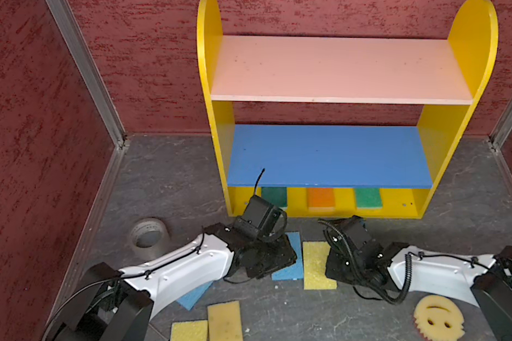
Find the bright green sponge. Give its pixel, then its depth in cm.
(367, 198), 105.6 cm
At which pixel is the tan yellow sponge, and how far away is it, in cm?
(225, 324), 84.9 cm
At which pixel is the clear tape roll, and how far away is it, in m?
(146, 233), 1.008 m
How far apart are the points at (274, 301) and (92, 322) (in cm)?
48.7
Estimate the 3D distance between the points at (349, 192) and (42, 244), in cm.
75.2
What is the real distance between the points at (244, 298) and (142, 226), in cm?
32.2
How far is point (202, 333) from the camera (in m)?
0.840
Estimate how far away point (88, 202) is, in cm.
111.0
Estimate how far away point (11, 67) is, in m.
0.794
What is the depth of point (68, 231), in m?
1.007
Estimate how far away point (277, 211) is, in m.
0.732
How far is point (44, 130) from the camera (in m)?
0.903
